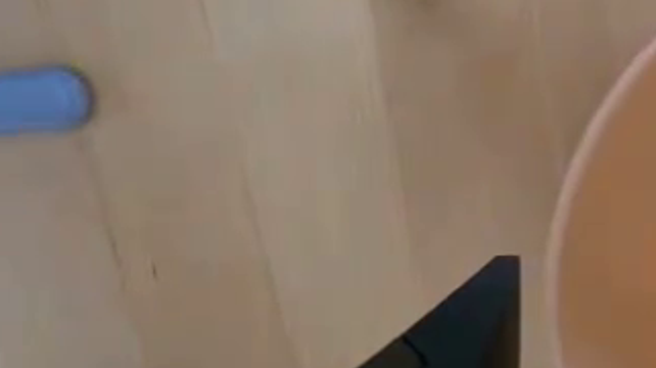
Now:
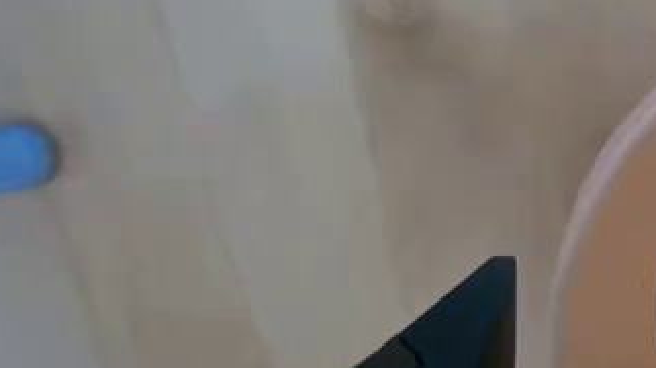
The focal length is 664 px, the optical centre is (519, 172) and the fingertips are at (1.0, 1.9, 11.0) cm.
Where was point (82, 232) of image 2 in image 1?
[112, 177]
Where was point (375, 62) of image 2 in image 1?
[395, 23]
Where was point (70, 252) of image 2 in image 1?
[99, 197]
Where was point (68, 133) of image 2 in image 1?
[102, 79]
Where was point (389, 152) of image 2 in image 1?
[404, 117]
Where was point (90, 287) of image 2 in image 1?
[117, 233]
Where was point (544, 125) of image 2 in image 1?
[548, 90]
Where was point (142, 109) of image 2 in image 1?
[174, 60]
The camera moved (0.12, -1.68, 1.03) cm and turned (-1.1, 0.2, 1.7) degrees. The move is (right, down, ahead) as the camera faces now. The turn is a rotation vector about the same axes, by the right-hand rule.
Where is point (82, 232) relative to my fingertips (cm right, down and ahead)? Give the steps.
In image 1: (112, 177)
Lens distortion: small
Corrected for the turn = (112, 177) rotated by (1.1, -0.2, -1.7) degrees = (109, 176)
Parallax in y = 176 - 232 = -56 px
Pixels from centre = 176 - 172 = 4 px
Depth = (focal length * move down - pixels from centre * move ahead) / parallax = (664 * (-1.68) - 4 * 1.03) / (-56) = (-1115.52 - 4.12) / (-56) = -1119.64 / (-56) = 20.0 cm
Right of the camera = (x - centre x) * depth / focal length = (82 - 519) * 20.0 / 664 = -13.2 cm
Down from the camera = (y - centre y) * depth / focal length = (232 - 172) * 20.0 / 664 = 1.8 cm
From the fingertips = (right, down, depth) - fingertips = (-13.2, 1.8, 20.0) - (1.0, 1.9, 11.0) = (-14.2, -0.1, 9.0) cm
Would closing now pinch that exact spot? no
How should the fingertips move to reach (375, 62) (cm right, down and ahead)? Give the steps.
In image 1: (395, 23)
Lens distortion: small
Corrected for the turn = (395, 23) rotated by (1.1, -0.2, -1.7) degrees = (387, 13)
Parallax in y = 13 - 62 = -49 px
Pixels from centre = 13 - 172 = -159 px
Depth = (focal length * move down - pixels from centre * move ahead) / parallax = (664 * (-1.68) - (-159) * 1.03) / (-49) = (-1115.52 - (-163.77)) / (-49) = -951.75 / (-49) = 19.4 cm
Right of the camera = (x - centre x) * depth / focal length = (375 - 519) * 19.4 / 664 = -4.2 cm
Down from the camera = (y - centre y) * depth / focal length = (62 - 172) * 19.4 / 664 = -3.2 cm
From the fingertips = (right, down, depth) - fingertips = (-4.2, -3.2, 19.4) - (1.0, 1.9, 11.0) = (-5.2, -5.1, 8.4) cm
Would closing now pinch that exact spot? no
